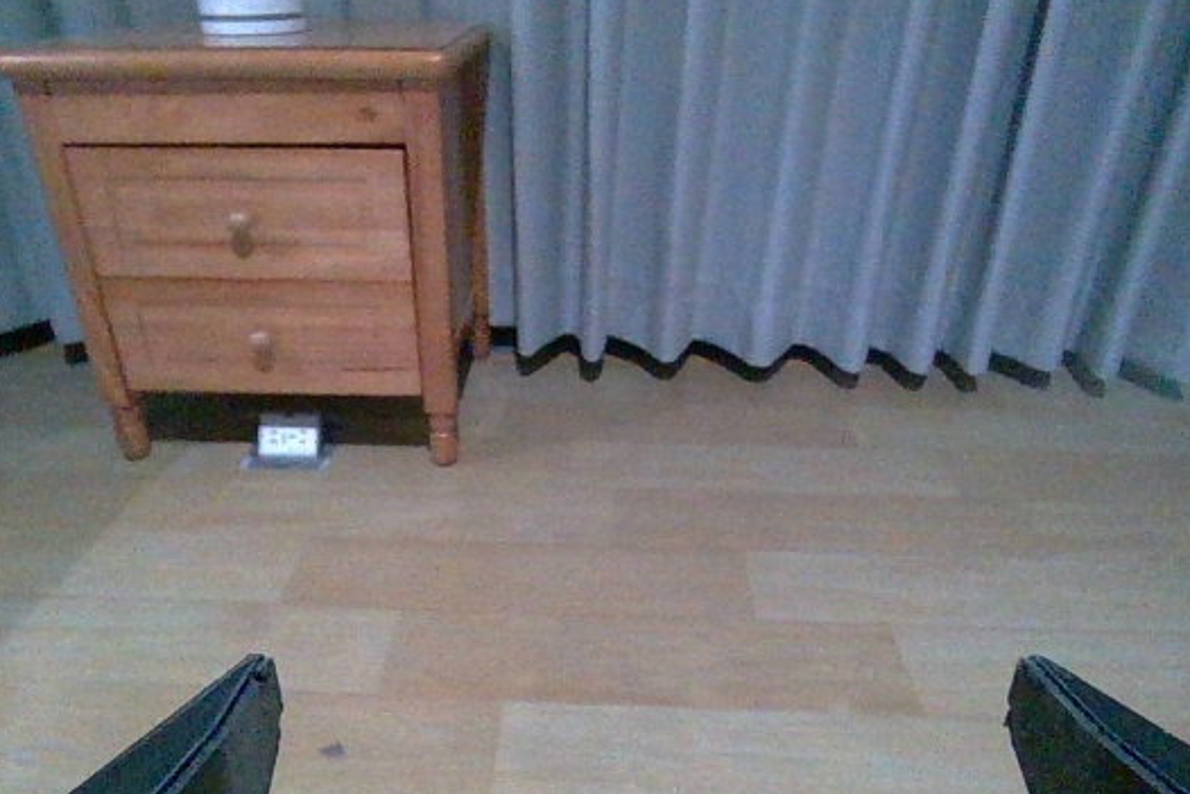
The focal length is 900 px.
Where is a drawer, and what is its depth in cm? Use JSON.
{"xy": [227, 213], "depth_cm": 98.8}
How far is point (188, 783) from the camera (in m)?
0.079
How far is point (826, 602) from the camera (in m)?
0.968
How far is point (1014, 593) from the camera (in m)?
0.981
